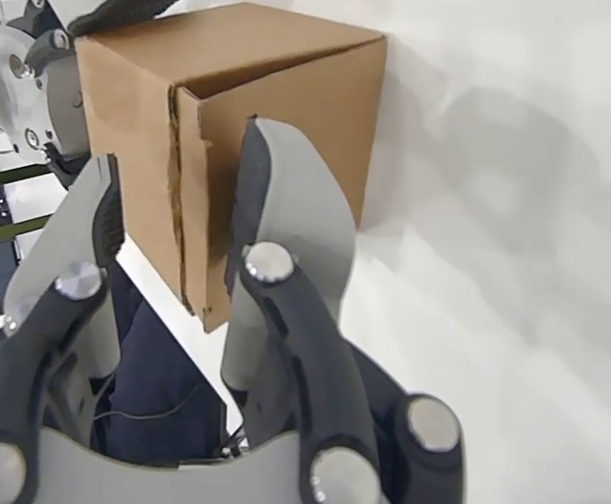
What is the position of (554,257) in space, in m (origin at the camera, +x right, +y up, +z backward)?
(0.067, -0.001, -0.146)

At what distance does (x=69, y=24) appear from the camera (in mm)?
144

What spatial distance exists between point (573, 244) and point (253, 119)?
9.2 cm

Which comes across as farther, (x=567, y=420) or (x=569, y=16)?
(x=567, y=420)

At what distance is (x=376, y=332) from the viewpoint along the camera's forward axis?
21.9cm

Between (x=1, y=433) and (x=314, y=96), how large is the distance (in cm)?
11.9

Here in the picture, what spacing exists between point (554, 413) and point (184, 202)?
0.425 feet

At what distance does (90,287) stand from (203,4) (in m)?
0.195

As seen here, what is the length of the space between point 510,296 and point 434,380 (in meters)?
0.055

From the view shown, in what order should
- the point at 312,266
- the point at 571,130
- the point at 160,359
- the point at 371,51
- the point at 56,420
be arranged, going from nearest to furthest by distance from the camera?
the point at 56,420 < the point at 312,266 < the point at 571,130 < the point at 371,51 < the point at 160,359

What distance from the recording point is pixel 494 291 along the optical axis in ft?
0.544

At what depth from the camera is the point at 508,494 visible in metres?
0.195

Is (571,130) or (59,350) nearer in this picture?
(59,350)

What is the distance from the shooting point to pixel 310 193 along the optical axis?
100 millimetres

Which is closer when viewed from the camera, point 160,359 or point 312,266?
point 312,266

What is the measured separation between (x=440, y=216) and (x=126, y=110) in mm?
112

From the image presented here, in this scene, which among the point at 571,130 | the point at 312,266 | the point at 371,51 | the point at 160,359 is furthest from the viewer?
the point at 160,359

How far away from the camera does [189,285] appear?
0.526 feet

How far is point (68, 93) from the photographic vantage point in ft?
0.621

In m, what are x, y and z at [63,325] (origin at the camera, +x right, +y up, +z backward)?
(-0.041, -0.013, -0.076)

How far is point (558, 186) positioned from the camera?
0.136 m

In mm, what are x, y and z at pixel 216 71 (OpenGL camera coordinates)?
(-25, 50, -123)

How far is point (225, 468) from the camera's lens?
0.214 ft
